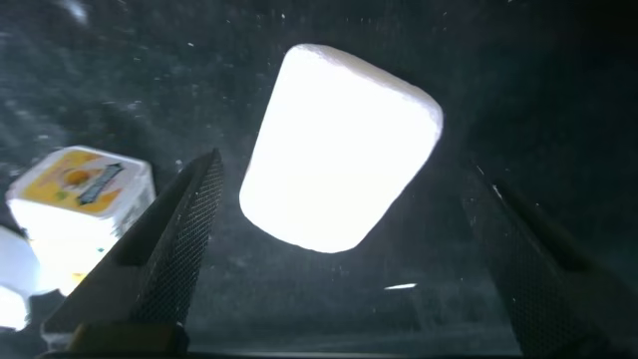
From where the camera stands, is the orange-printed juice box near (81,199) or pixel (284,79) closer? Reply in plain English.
Pixel (284,79) is closer.
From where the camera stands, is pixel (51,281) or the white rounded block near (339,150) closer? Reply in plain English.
The white rounded block near (339,150) is closer.
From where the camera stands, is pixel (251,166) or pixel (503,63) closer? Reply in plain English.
Pixel (503,63) is closer.
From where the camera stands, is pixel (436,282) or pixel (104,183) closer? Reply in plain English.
Pixel (104,183) is closer.
